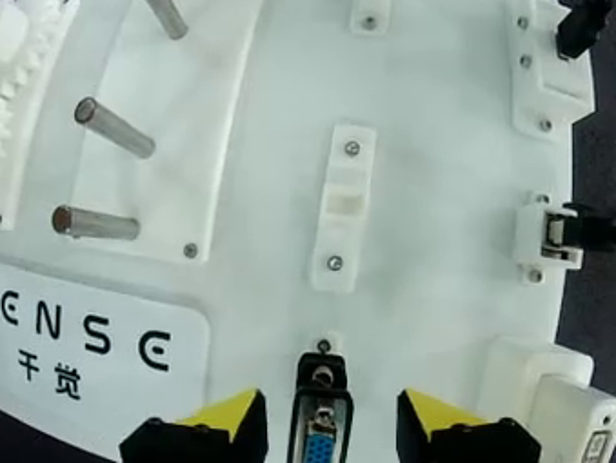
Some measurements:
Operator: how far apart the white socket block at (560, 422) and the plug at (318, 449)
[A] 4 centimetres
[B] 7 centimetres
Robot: B
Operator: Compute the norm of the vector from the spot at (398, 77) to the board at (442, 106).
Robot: 2 centimetres.
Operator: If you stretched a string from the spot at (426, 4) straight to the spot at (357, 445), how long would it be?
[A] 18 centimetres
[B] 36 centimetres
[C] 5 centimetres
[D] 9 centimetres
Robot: A
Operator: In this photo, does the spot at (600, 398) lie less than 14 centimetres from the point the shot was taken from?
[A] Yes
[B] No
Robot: A
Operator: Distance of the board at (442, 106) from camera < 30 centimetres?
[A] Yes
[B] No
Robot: A
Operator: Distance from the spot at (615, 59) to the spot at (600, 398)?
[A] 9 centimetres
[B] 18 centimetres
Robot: B
